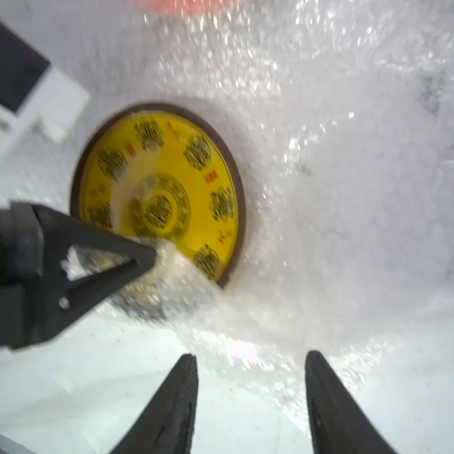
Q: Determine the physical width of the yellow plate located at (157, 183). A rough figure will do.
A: 10 centimetres.
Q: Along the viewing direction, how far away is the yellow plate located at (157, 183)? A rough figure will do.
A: 21 centimetres.
